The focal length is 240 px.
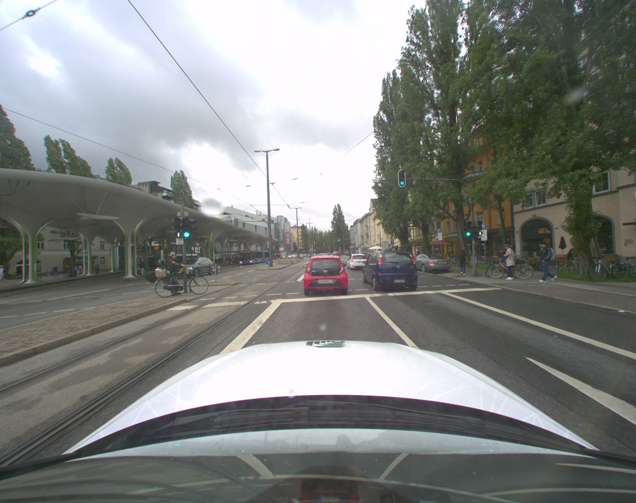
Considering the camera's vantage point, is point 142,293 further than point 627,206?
No

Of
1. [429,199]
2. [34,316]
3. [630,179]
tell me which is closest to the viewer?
[34,316]

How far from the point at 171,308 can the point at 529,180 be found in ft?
49.5

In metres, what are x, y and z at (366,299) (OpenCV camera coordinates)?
(1.40, 1.55, 7.54)

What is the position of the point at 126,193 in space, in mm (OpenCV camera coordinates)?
(-13379, -3784, 16229)

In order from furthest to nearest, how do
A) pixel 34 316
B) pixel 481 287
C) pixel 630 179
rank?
1. pixel 630 179
2. pixel 481 287
3. pixel 34 316

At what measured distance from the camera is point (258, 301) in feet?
25.2

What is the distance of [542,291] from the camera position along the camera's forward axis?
28.1 ft

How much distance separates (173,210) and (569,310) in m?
26.5

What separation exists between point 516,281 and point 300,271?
15.1 metres

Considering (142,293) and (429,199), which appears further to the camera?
(429,199)

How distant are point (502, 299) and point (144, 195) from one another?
870 inches

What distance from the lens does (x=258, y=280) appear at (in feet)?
47.5

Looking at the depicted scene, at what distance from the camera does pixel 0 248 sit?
35848 millimetres

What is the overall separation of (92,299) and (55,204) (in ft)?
58.5

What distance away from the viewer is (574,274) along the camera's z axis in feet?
37.6

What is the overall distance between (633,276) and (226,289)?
1815cm

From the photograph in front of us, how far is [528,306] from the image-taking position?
6.39m

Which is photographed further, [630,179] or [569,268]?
[630,179]

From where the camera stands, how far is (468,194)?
44.7 ft

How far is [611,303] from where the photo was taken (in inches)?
254

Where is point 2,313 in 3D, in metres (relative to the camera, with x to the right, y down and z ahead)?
(-10.82, 2.11, 8.04)

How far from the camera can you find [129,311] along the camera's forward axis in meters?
6.40
